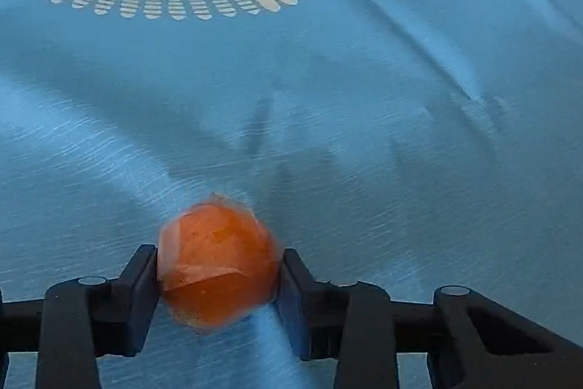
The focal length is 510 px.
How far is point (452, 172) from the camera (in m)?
0.21
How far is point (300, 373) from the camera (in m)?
0.14
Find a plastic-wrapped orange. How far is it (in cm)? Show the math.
Location: (217, 266)
Opposite edges: (162, 293), (269, 231)
Size in the image = sqrt((269 - 162)^2 + (293 - 231)^2) = 124 px
Real size: about 3.3 cm
Distance = focal length * real size / size in the image = 510 * 3.3 / 124 = 13.6 cm
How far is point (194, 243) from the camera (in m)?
0.13
